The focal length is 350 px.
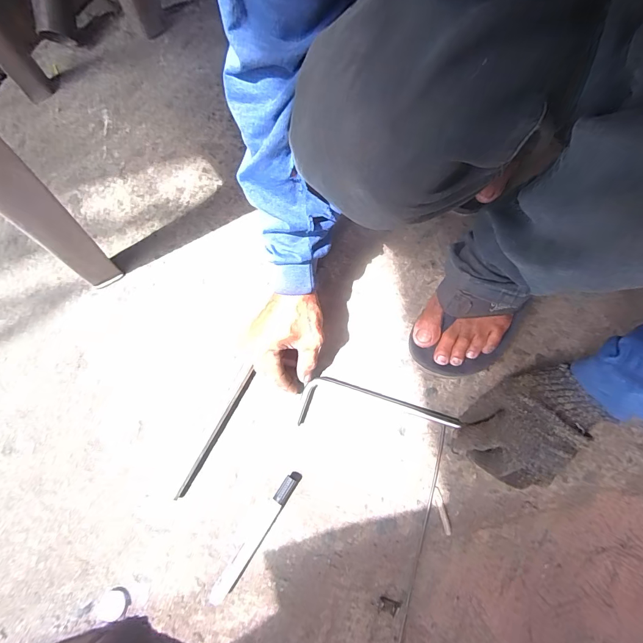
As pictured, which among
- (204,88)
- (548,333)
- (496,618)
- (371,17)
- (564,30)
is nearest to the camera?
(564,30)

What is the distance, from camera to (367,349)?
0.463m

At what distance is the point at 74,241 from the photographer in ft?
1.326

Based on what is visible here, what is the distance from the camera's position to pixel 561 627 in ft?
1.176

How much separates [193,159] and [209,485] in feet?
1.573

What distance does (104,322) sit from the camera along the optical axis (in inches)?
19.04

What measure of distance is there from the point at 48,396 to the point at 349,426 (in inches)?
15.09

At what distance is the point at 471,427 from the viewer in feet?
1.244

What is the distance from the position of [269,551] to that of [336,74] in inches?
17.47

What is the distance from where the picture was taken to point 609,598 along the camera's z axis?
0.362 m

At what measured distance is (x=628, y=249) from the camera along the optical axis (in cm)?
18.1

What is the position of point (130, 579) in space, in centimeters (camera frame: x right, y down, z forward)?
(-20.6, 27.8, 38.1)

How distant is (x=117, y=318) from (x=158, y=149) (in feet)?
0.948

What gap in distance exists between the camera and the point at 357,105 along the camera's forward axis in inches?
7.81

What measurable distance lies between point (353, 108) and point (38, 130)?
66.6 cm

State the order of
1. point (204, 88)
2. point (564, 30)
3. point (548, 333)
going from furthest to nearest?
point (204, 88)
point (548, 333)
point (564, 30)

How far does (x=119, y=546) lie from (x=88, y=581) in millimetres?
41

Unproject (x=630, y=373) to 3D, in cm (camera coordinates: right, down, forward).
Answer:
(25.3, 4.3, 29.0)

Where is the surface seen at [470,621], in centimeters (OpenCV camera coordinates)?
(15.3, 31.0, 36.5)

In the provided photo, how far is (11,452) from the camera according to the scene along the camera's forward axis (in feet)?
1.406

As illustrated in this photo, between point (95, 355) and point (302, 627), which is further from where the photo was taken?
point (95, 355)

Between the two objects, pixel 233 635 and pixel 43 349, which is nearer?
pixel 233 635
